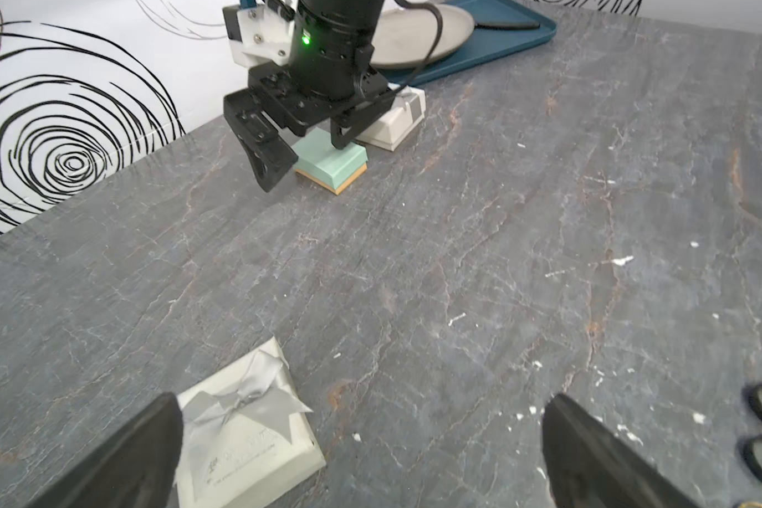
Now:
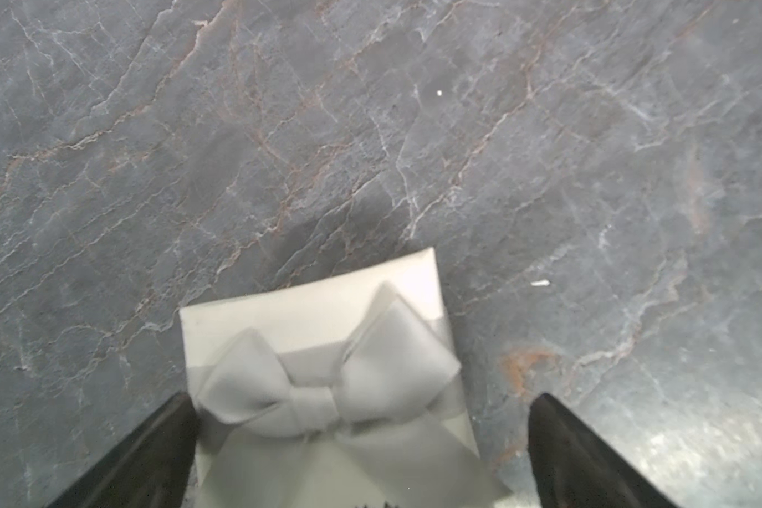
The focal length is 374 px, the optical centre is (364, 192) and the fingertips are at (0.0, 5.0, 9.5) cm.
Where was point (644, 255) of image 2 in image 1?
[375, 328]
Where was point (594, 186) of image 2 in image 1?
[351, 309]
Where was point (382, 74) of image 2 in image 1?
[260, 295]
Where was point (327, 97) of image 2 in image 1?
[235, 312]
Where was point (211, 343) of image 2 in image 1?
[185, 402]
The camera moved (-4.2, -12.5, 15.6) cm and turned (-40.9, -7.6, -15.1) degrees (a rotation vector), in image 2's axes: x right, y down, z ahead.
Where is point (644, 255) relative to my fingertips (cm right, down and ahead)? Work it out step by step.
Match in image 1: (375, 328)
Lens distortion: small
Without the rotation = (375, 328) rotated by (40.9, 7.6, 15.1) degrees = (427, 57)
Disparity in x = 427 - 644 = -217 px
Pixels from centre = 427 - 364 = 63 px
Depth = (focal length · move right - pixels from centre · move ahead) / disparity = (374 · (-4.2) - 63 · 15.6) / (-217) = (-1570.8 - 982.8) / (-217) = -2553.6 / (-217) = 11.8 cm
Right of the camera = (x - centre x) · depth / focal length = (644 - 364) · 11.8 / 374 = 8.8 cm
Down from the camera = (y - centre y) · depth / focal length = (255 - 192) · 11.8 / 374 = 2.0 cm
From the fingertips = (right, down, depth) - fingertips = (8.8, 2.0, 11.8) - (0.0, 5.0, 9.5) = (8.8, -3.0, 2.3) cm
Between the fingers? no
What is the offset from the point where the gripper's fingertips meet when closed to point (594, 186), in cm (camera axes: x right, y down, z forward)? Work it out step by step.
Match in image 1: (351, 309)
Lens distortion: small
Without the rotation = (351, 309) rotated by (40.9, 7.6, 15.1) degrees = (409, 31)
Disparity in x = 409 - 594 = -185 px
Pixels from centre = 409 - 364 = 45 px
Depth = (focal length · move right - pixels from centre · move ahead) / disparity = (374 · (-4.2) - 45 · 15.6) / (-185) = (-1570.8 - 702) / (-185) = -2272.8 / (-185) = 12.3 cm
Right of the camera = (x - centre x) · depth / focal length = (594 - 364) · 12.3 / 374 = 7.6 cm
Down from the camera = (y - centre y) · depth / focal length = (186 - 192) · 12.3 / 374 = -0.2 cm
From the fingertips = (right, down, depth) - fingertips = (7.6, -0.2, 12.3) - (0.0, 5.0, 9.5) = (7.6, -5.2, 2.8) cm
Between the fingers? no
